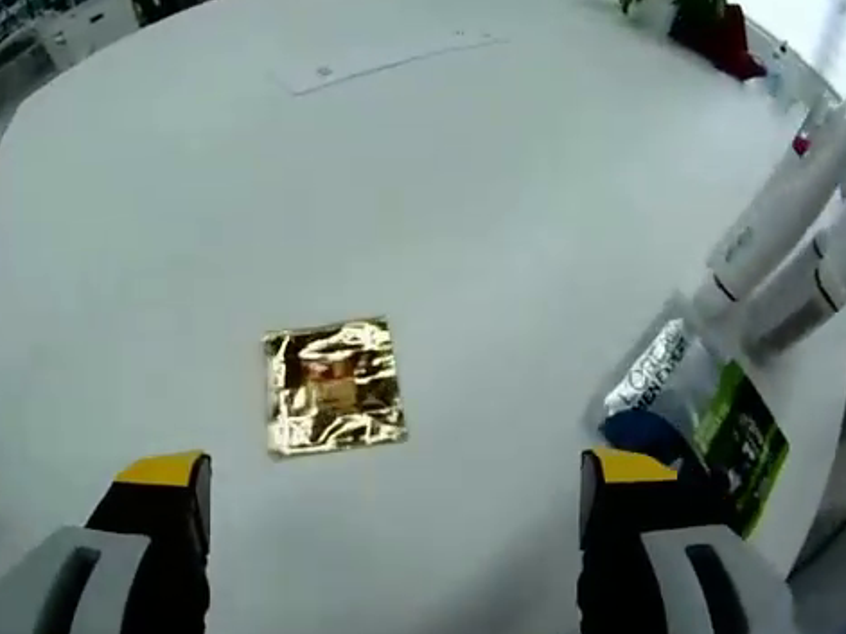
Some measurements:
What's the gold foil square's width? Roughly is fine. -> 6 centimetres.
